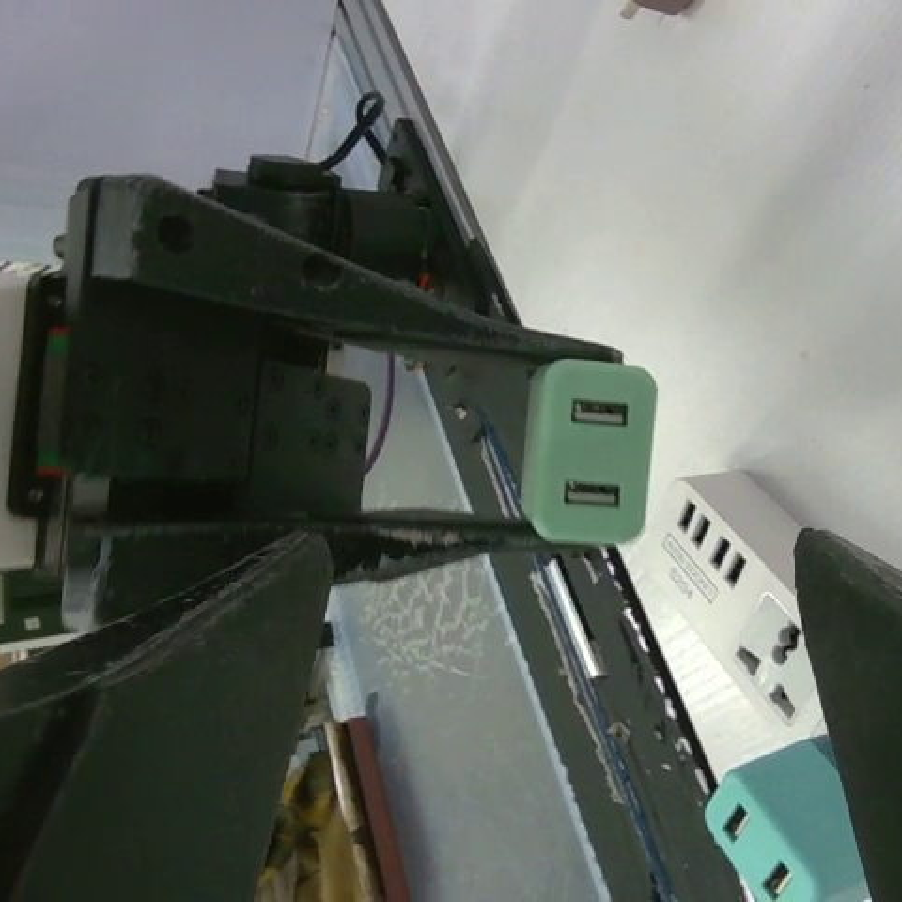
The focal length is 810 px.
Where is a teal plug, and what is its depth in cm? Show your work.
Position in the image: (594, 399)
Opposite edges: (580, 543), (596, 361)
Size in pixels = sqrt((596 - 580)**2 + (543 - 361)**2) = 183 px
Real size ~ 3.9 cm
Distance = focal length * real size / size in pixels = 810 * 3.9 / 183 = 17.3 cm
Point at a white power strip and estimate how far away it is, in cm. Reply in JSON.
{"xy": [720, 534], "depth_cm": 29.7}
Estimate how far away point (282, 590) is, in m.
0.12
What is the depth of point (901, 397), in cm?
26.3
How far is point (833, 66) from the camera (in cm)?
27.7
